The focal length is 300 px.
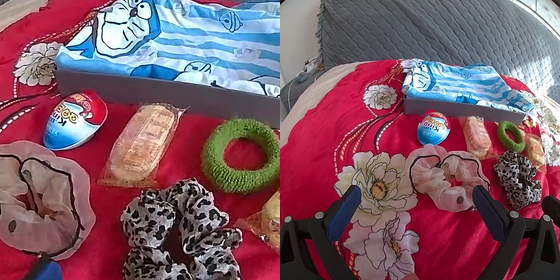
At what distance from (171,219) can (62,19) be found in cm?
46.5

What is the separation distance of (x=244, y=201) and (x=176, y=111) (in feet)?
0.362

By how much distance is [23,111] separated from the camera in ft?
1.119

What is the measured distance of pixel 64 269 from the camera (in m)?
0.191

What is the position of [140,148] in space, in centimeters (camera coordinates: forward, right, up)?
(24.4, 0.0, -0.7)

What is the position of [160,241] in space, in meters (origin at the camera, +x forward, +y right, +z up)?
(0.178, 0.012, -0.064)

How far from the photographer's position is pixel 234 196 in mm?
221

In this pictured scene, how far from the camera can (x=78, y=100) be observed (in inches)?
11.12

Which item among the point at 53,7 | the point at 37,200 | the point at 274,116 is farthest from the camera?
the point at 53,7

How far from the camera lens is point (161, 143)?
0.827 ft

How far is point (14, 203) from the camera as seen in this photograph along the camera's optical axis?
207mm

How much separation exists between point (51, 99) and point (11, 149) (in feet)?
0.455

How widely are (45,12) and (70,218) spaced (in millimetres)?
499

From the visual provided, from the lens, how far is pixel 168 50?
404 millimetres

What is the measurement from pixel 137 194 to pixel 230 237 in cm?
8.7

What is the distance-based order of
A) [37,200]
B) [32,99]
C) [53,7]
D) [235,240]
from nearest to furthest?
[235,240] < [37,200] < [32,99] < [53,7]

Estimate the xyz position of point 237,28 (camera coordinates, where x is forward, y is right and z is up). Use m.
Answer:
(0.420, 0.145, 0.178)

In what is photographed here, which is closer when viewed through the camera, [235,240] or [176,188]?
[235,240]

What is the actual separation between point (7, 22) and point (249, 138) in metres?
0.573

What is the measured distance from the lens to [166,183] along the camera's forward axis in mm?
239

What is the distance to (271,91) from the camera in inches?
10.26

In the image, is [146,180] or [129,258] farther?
[146,180]
